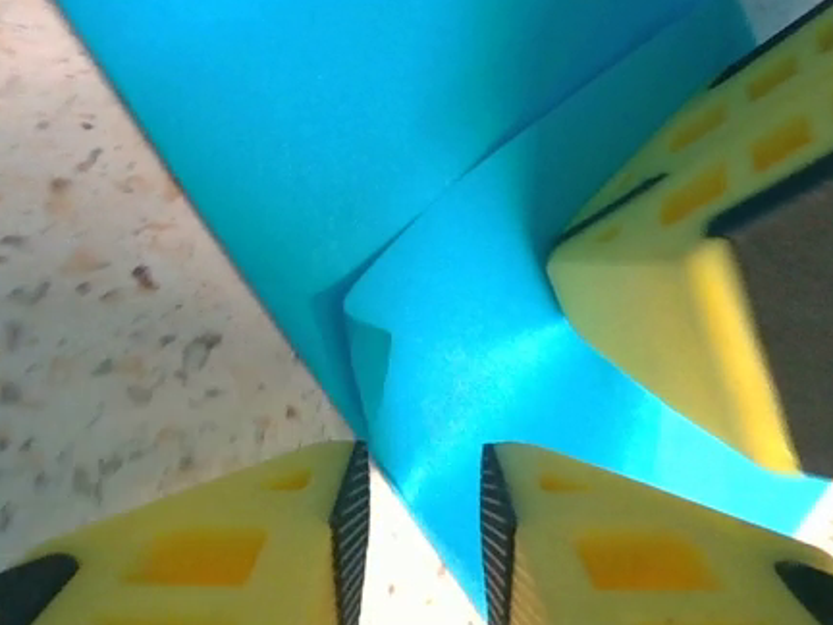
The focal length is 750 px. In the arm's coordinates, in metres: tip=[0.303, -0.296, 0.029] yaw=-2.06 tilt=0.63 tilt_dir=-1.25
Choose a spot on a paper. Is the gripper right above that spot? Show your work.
Paper: at (463, 359)
Where the gripper would land: (373, 438)
Error right in the picture ≈ 0.014 m
Error up in the picture ≈ 0.010 m
Picture right, in the arm's axes = (cos(yaw), sin(yaw)) = (cos(-2.06), sin(-2.06)) = (-0.470, -0.883)
Picture up, in the arm's axes = (-sin(yaw), cos(yaw)) = (0.883, -0.470)
Move = error right * picture right + error up * picture up = 0.014 * (-0.470, -0.883) + 0.010 * (0.883, -0.470) = (0.002, -0.017) m
New position = tip + move = (0.303, -0.296) + (0.002, -0.017) = (0.305, -0.313) m
Length of the move = sqrt(0.002^2 + (-0.017)^2) = 0.017 m
Lined up (within 0.02 m)? 0.017 < 0.02, so yes
